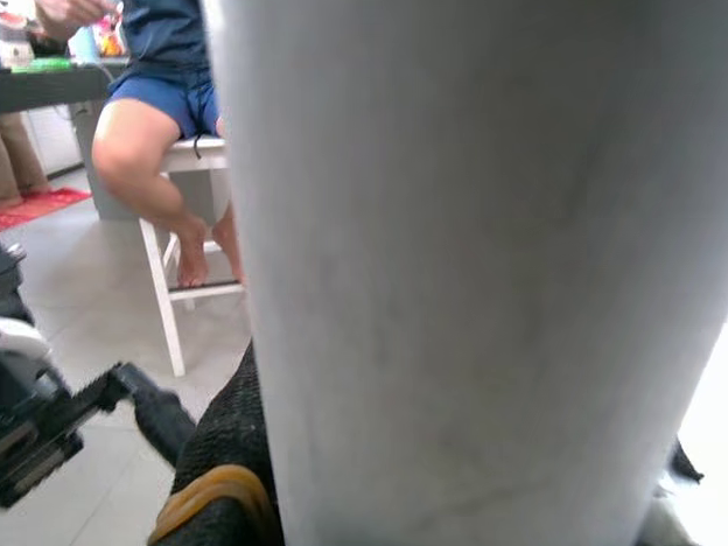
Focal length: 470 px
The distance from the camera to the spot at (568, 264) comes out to five centimetres.
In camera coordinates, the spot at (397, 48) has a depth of four centimetres.
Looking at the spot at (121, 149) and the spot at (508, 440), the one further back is the spot at (121, 149).
